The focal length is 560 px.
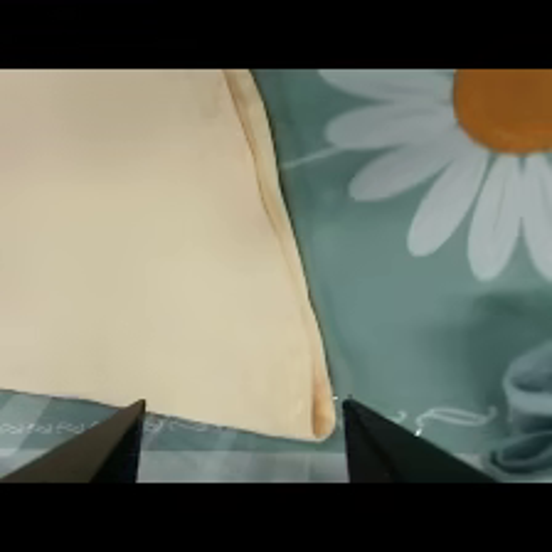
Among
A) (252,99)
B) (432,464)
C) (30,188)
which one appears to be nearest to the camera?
(432,464)

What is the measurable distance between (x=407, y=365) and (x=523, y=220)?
73mm

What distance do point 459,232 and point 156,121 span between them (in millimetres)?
119

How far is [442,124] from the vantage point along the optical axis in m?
0.17

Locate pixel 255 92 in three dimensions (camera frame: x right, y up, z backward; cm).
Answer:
(0.5, 7.4, -19.3)

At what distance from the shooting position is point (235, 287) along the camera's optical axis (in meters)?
0.24

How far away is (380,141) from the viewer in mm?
184

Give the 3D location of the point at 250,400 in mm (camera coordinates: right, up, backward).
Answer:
(5, -45, -273)

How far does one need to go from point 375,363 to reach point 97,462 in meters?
0.13

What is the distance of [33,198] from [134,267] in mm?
61

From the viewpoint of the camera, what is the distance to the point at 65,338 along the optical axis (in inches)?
12.30

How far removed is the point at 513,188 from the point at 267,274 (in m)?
0.09

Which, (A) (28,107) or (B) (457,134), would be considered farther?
(A) (28,107)

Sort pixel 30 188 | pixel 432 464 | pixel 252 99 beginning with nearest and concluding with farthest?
pixel 432 464 → pixel 252 99 → pixel 30 188

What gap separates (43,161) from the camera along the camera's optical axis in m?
0.26

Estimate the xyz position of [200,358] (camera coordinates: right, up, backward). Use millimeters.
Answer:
(-18, -25, -272)

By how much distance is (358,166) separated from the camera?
7.54 inches

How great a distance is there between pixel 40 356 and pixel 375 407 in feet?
0.64

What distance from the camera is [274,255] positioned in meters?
0.22

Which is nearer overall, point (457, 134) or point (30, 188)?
point (457, 134)

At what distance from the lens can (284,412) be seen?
26.6cm

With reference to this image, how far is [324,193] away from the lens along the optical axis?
20.2 cm
